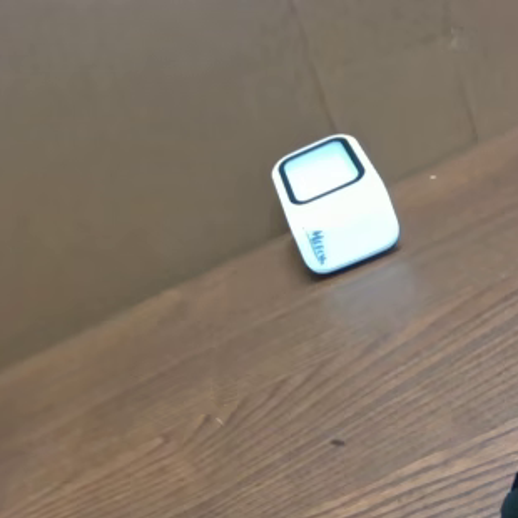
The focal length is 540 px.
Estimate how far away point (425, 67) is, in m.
0.56
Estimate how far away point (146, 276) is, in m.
0.65
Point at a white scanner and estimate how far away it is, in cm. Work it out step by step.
Position in the image: (328, 182)
Edge pixels: (287, 222), (384, 183)
Apparent size = √((384 − 287)² + (222 − 183)²) = 105 px
Actual size ≈ 8.8 cm
Depth = focal length × actual size / apparent size = 540 × 8.8 / 105 = 45.3 cm
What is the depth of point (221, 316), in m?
0.52
